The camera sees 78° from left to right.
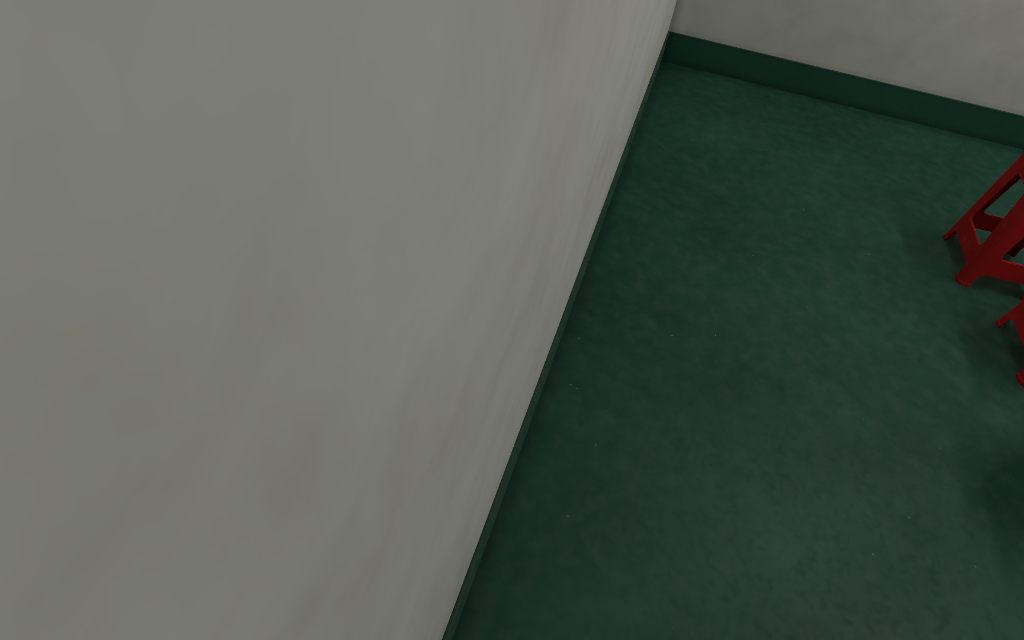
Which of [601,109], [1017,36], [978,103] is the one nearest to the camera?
[601,109]

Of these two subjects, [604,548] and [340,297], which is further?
[604,548]

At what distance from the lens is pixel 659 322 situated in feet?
6.31

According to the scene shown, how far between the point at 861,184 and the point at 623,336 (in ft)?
4.49

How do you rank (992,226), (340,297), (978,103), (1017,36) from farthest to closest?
(978,103) > (1017,36) > (992,226) > (340,297)

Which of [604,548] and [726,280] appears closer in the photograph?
[604,548]

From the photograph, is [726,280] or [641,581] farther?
[726,280]

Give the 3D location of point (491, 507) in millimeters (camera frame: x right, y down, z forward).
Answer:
(-43, 395, 1337)

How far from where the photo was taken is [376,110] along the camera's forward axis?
9.53 inches

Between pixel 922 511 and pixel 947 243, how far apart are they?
119.4 centimetres

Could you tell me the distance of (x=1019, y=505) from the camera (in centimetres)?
162.6

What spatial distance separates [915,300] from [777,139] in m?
0.93

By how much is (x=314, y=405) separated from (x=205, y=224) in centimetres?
12.1

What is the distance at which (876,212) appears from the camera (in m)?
2.40

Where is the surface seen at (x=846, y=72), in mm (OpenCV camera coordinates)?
(1492, -1104, 2829)

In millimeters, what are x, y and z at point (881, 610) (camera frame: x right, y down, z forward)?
(824, 648, 1415)

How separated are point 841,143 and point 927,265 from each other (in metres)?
0.74

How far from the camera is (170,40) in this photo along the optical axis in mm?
136

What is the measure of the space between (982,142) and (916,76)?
0.44m

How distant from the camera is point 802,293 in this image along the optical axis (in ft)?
6.78

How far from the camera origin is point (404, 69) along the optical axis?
25.5 cm

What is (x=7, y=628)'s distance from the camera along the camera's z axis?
14.1 cm

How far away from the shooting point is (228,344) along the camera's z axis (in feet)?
0.63
